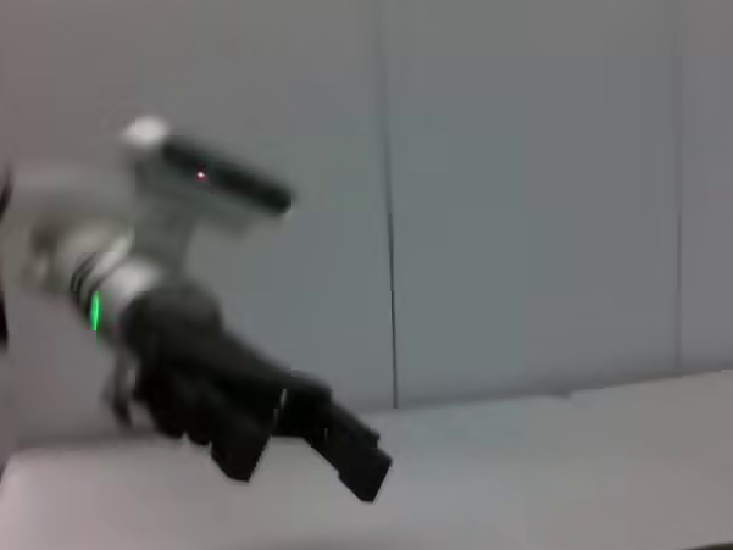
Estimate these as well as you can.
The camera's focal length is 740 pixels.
distance camera to the surface at (615, 531): 20.7 in
the surface at (254, 409) distance from lens: 16.6 in
estimated depth of the surface at (405, 151): 32.9 in
measured depth of the surface at (407, 310): 33.6 in
d(the surface at (12, 512), the surface at (615, 531)): 19.1 in
farther one between the surface at (261, 107) and the surface at (12, 512): The surface at (261, 107)
3D distance between the surface at (254, 409) and the surface at (261, 107): 17.5 in
distance camera to the surface at (26, 487): 27.1 in
